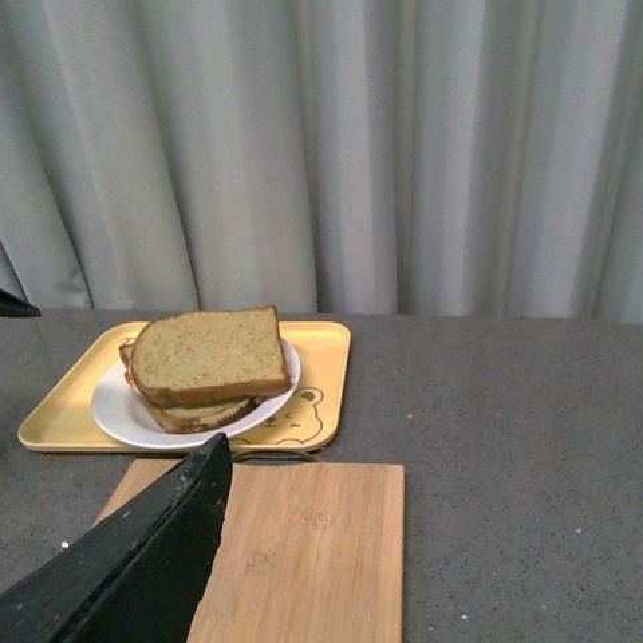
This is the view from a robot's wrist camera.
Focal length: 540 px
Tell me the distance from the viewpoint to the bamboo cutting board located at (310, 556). The bamboo cutting board located at (310, 556) lies at roughly 38.6 centimetres from the camera.
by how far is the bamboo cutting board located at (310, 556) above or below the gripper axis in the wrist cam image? Looking through the wrist camera, the vertical separation between the gripper's forward line and the bamboo cutting board located at (310, 556) is 26.7 centimetres down.
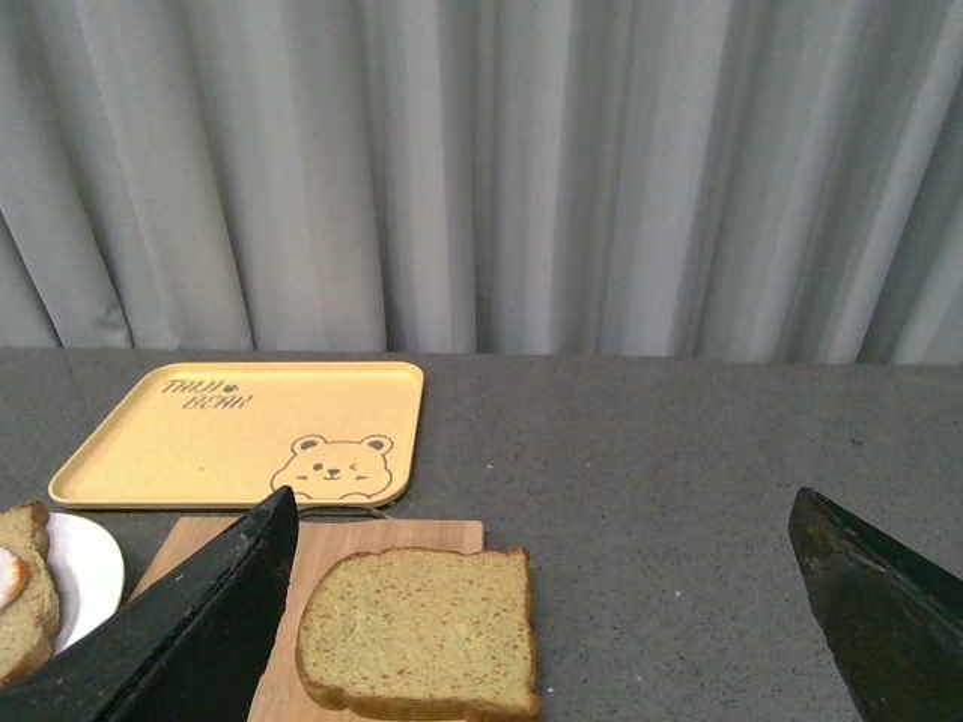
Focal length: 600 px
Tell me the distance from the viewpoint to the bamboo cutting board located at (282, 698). The bamboo cutting board lies at roughly 35.2 centimetres from the camera.
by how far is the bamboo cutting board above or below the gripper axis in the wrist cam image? Looking through the wrist camera, the vertical separation between the gripper's forward line and the bamboo cutting board is 27.6 centimetres down.
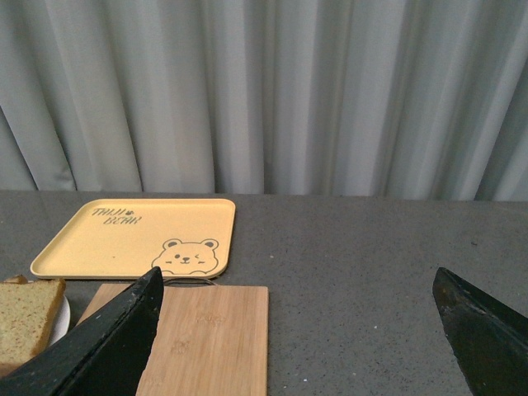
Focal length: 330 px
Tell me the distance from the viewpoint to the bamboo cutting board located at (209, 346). The bamboo cutting board located at (209, 346) lies at roughly 38.1 centimetres from the camera.
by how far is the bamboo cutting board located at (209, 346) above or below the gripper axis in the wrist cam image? Looking through the wrist camera, the vertical separation between the gripper's forward line and the bamboo cutting board located at (209, 346) is 26.7 centimetres down.
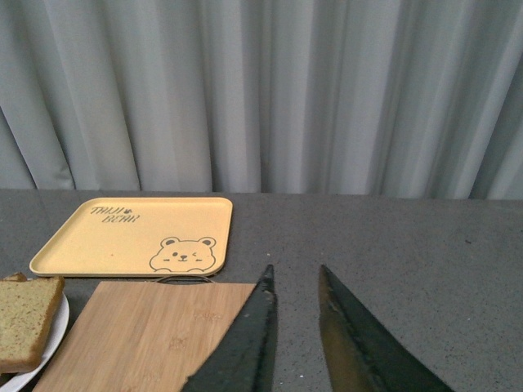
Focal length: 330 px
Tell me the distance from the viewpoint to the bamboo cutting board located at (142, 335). The bamboo cutting board located at (142, 335) lies at roughly 39.6 centimetres from the camera.
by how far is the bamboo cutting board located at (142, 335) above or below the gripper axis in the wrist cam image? Looking through the wrist camera, the vertical separation between the gripper's forward line and the bamboo cutting board located at (142, 335) is 27.2 centimetres down.
